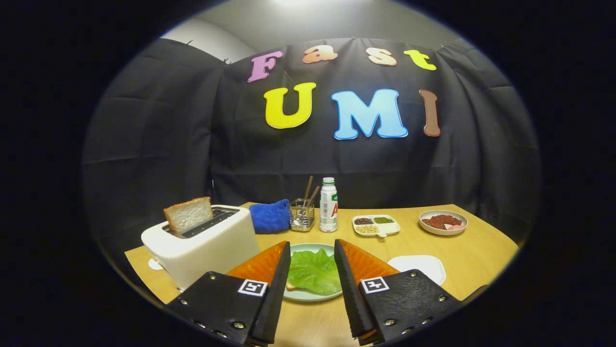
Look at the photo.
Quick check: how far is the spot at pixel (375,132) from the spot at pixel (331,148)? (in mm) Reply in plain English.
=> The distance of the spot at pixel (375,132) from the spot at pixel (331,148) is about 235 mm.
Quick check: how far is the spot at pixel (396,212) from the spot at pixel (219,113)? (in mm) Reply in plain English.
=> The distance of the spot at pixel (396,212) from the spot at pixel (219,113) is about 1308 mm.
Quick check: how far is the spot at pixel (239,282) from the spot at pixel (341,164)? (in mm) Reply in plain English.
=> The distance of the spot at pixel (239,282) from the spot at pixel (341,164) is about 719 mm.
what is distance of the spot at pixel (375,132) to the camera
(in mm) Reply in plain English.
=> The distance between the lens and the spot at pixel (375,132) is 672 mm.
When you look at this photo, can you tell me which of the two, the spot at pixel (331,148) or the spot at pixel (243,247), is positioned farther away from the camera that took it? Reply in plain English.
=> Of the two, the spot at pixel (331,148) and the spot at pixel (243,247), the farther is the spot at pixel (331,148).
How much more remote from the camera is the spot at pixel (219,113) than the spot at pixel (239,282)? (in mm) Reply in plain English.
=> Taking the spot at pixel (239,282) as the reference, the spot at pixel (219,113) is farther away by 834 mm.
